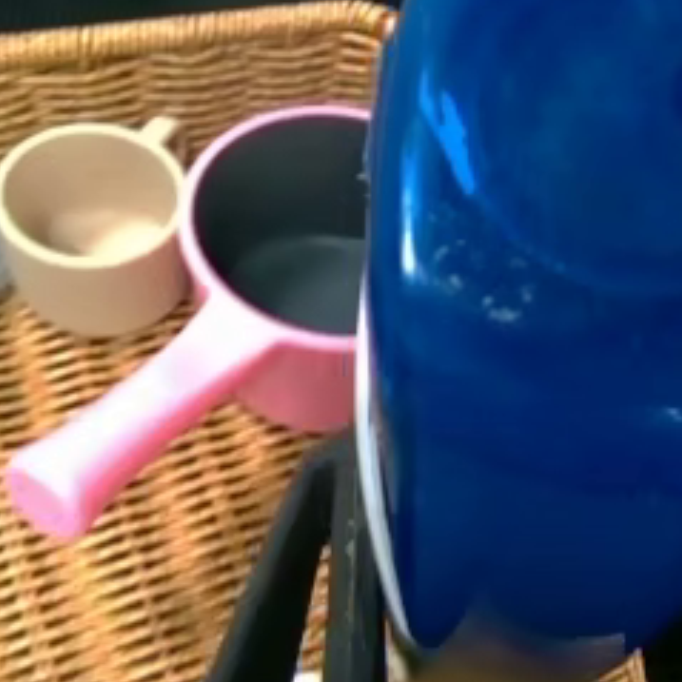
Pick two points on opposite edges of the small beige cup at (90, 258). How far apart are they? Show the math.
Real span: about 6.3 cm
Edges: (82, 123), (96, 334)
Span in pixels = sqrt((96 - 82)^2 + (334 - 123)^2) = 211 px
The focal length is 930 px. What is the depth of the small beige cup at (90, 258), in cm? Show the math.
Distance from the camera = focal length * real span / span in pixels = 930 * 6.3 / 211 = 27.8 cm
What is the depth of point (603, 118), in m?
0.052
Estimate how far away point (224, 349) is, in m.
0.227
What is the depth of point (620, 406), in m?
0.055
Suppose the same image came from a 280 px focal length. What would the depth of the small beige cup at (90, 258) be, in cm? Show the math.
Distance from the camera = focal length * real span / span in pixels = 280 * 6.3 / 211 = 8.4 cm
